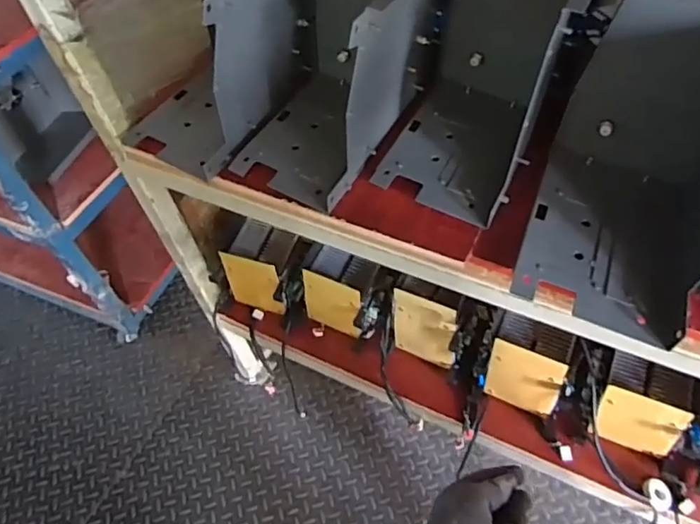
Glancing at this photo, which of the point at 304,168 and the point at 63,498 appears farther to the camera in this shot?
the point at 63,498

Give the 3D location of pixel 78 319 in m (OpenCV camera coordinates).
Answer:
(-0.884, 0.174, 1.874)

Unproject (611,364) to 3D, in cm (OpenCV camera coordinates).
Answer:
(43.1, 16.5, 91.4)

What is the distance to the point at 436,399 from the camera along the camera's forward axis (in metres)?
1.10

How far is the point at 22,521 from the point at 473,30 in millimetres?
1675

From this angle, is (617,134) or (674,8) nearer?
(674,8)

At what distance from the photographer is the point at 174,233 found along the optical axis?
1032 millimetres

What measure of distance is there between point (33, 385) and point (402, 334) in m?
1.31

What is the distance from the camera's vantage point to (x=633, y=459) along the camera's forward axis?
978 millimetres

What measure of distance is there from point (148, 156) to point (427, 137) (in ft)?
1.35

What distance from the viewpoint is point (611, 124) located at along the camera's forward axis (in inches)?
25.27

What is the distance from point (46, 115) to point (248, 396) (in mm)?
997

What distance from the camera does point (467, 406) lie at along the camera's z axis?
1078 mm

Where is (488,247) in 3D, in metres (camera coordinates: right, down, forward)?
(0.167, -0.020, 0.652)

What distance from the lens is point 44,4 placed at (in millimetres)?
657

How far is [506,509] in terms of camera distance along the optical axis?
23.45 inches

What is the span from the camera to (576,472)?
0.99 m

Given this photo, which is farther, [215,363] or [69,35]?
[215,363]

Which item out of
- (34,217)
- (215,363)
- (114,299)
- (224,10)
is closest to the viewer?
(224,10)

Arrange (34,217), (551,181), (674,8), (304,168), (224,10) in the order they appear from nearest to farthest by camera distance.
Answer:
(674,8) → (224,10) → (551,181) → (304,168) → (34,217)

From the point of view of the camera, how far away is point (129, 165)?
0.89 m

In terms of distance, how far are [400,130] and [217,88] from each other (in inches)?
10.19

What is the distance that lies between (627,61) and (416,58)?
29.8 cm
